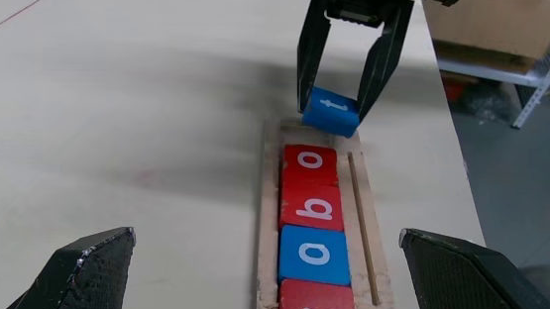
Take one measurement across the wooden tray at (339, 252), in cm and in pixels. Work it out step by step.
True size ≈ 6.2 cm
Edge pixels: (259, 249), (384, 254)
Apparent size = sqrt((384 - 259)^2 + (254 - 249)^2) = 125 px
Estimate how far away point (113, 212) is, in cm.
20.8
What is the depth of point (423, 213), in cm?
22.2
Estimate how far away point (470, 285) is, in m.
0.074
